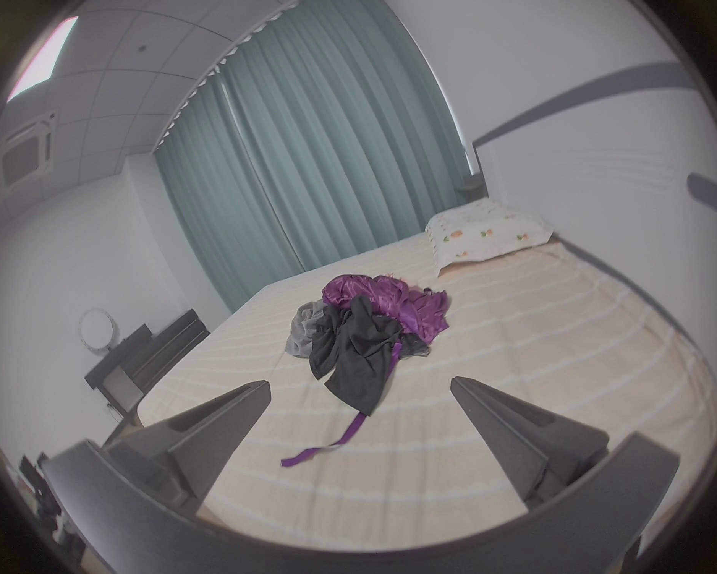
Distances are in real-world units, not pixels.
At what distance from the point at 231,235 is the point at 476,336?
2.445 meters

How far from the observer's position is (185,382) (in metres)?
0.686

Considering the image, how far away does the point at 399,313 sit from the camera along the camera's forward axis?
0.484 m

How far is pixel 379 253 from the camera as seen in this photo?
4.011 ft

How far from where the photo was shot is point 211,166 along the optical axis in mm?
1623

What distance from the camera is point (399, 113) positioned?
1.153m

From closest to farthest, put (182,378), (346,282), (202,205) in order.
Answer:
(346,282), (182,378), (202,205)

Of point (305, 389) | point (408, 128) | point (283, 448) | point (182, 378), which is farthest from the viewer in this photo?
point (408, 128)

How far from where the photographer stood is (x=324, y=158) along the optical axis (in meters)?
1.419

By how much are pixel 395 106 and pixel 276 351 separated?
172.6 cm

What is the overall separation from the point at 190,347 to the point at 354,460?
283.9 centimetres

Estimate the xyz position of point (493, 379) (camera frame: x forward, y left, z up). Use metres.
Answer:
(0.279, -0.230, -0.157)

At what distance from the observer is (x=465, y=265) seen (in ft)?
2.097

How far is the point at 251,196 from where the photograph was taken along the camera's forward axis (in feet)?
5.610

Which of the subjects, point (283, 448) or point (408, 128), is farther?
point (408, 128)

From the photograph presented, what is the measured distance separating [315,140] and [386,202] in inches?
30.57

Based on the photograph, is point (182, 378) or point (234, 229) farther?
point (234, 229)

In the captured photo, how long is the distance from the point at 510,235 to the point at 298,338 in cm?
77.3

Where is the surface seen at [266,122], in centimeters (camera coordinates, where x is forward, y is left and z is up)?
(133.1, 80.9, 145.0)

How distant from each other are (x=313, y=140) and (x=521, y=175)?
4.885 ft

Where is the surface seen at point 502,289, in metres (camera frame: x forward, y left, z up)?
(0.455, -0.383, -0.008)

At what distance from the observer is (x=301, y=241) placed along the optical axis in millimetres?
1828

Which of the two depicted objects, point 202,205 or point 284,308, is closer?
point 284,308
